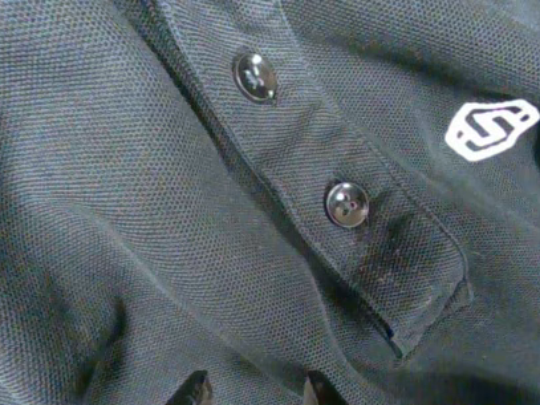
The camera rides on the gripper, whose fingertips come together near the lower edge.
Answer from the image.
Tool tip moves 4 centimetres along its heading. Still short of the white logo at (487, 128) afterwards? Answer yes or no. yes
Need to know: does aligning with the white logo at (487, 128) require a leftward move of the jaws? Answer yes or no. no
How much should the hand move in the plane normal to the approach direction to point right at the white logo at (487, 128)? right 6.4 centimetres and up 4.8 centimetres
